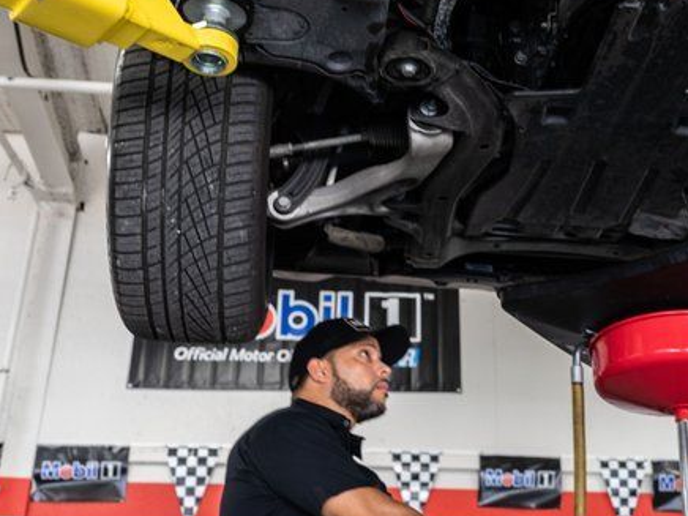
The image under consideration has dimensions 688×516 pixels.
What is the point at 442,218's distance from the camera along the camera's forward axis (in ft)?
6.99

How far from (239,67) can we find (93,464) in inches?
122

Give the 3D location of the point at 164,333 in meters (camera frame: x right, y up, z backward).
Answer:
(-0.36, -0.16, -2.13)

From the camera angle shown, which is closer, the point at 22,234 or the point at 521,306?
the point at 521,306

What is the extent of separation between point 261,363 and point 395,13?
3228 millimetres

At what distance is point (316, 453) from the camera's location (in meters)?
2.09

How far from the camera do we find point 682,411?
6.16 feet

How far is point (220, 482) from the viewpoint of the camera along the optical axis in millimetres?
4507

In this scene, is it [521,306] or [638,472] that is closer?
[521,306]

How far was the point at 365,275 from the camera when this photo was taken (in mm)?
2558

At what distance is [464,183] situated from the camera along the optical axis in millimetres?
2006

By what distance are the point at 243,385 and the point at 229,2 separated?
3.30 m

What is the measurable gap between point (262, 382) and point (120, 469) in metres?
0.70

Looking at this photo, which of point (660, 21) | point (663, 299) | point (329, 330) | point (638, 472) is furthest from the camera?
point (638, 472)

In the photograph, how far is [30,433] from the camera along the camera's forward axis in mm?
4596

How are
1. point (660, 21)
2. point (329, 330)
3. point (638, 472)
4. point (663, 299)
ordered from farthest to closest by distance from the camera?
point (638, 472), point (329, 330), point (663, 299), point (660, 21)

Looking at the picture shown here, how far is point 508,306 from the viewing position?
6.46ft

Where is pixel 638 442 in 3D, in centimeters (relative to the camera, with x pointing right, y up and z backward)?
(143, -90, -464)

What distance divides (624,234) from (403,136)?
609 mm

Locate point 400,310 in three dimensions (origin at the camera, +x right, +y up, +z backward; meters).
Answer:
(0.28, -0.25, -4.81)

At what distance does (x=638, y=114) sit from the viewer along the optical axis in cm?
176

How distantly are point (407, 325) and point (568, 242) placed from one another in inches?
99.8
